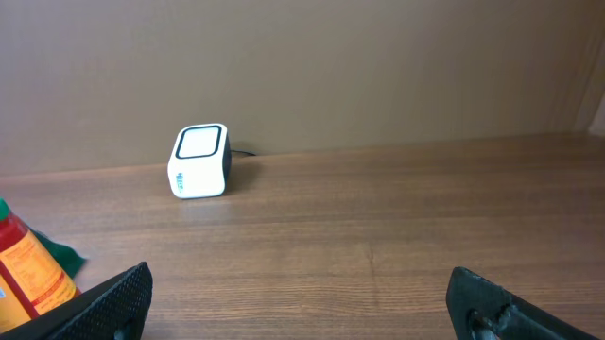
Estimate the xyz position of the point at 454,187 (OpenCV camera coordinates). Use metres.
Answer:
(0.234, 0.028, 0.462)

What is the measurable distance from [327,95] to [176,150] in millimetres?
290

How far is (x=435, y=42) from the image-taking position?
0.535 m

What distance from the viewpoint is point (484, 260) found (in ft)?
1.083

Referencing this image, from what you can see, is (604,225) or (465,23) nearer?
(604,225)

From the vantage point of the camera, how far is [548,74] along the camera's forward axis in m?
0.555

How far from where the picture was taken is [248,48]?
54.6 cm

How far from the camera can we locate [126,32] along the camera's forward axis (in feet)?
1.762

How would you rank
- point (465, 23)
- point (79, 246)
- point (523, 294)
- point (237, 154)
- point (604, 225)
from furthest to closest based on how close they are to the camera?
point (237, 154) → point (465, 23) → point (79, 246) → point (604, 225) → point (523, 294)

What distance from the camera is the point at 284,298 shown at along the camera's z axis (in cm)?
31.0

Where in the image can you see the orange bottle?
(27, 274)

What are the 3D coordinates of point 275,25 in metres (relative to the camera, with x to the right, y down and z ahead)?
(-0.042, -0.247, 0.528)

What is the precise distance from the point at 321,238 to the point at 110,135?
509mm

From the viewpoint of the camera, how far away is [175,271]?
0.358m

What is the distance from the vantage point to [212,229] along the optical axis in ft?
1.405

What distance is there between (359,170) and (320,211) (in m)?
0.137

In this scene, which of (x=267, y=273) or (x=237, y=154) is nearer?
(x=267, y=273)

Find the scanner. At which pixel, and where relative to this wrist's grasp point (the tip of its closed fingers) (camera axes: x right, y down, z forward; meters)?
(201,161), offset (-0.156, -0.046, 0.393)

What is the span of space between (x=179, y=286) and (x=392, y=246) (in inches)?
9.77
